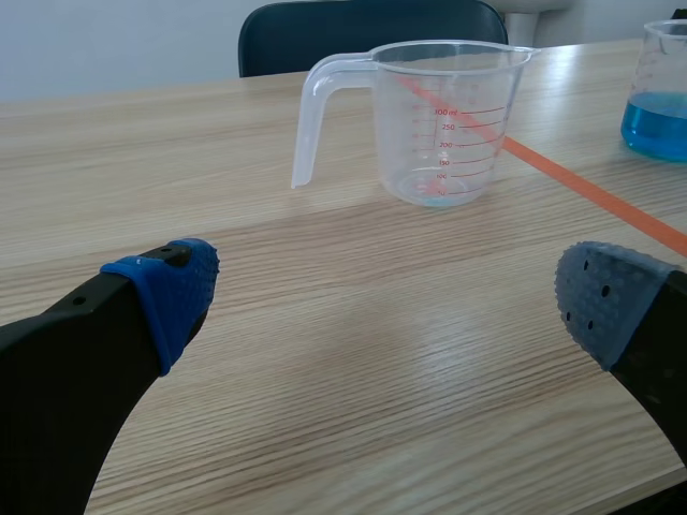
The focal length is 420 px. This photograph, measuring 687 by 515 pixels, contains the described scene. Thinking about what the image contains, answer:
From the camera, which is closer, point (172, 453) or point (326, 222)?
point (172, 453)

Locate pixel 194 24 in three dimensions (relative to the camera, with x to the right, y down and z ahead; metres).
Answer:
(-0.347, -0.549, 0.951)

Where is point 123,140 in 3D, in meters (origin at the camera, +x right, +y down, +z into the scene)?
(-0.210, -0.118, 0.393)

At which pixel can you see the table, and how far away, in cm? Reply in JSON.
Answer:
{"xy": [322, 407], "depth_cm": 15.8}

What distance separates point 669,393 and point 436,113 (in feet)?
0.59

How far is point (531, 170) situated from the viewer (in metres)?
0.32

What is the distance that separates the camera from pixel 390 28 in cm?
65.7

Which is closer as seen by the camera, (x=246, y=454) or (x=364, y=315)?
(x=246, y=454)

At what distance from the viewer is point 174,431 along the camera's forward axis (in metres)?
0.15

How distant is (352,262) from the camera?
23.1 cm

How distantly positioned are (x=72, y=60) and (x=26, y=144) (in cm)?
58.5

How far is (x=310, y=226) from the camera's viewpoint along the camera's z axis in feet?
0.86

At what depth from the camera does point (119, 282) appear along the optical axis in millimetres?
78

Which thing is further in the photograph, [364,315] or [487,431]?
[364,315]

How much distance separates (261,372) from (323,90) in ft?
0.54

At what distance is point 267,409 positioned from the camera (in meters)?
0.16

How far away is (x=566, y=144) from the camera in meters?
0.36

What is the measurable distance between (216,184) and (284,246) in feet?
0.34
